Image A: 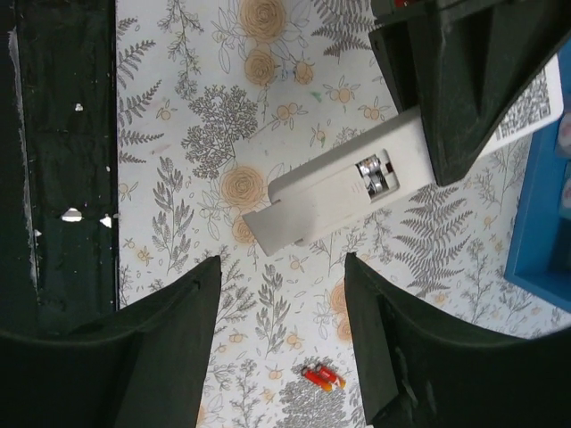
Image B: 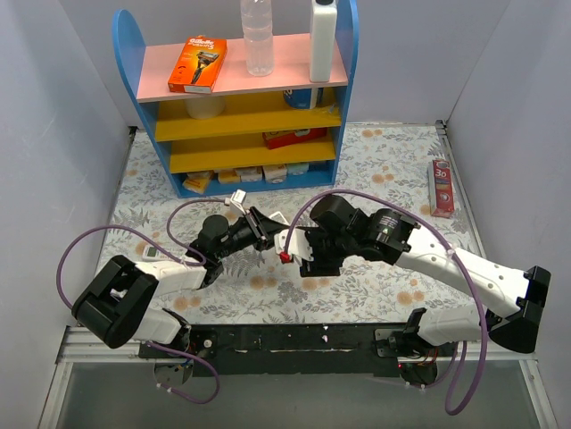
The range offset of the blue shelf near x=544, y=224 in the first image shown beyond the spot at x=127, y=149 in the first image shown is 4.7 inches.
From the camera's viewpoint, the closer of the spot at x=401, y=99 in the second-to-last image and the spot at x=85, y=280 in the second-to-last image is the spot at x=401, y=99 in the second-to-last image.
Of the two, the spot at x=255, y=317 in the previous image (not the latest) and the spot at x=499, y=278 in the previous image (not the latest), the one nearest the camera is the spot at x=255, y=317 in the previous image (not the latest).
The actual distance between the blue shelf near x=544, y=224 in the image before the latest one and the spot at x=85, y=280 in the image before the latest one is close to 19.8 inches.
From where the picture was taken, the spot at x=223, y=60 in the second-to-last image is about 11.6 inches away.
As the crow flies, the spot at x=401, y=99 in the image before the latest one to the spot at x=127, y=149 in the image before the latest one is 8.8 inches.
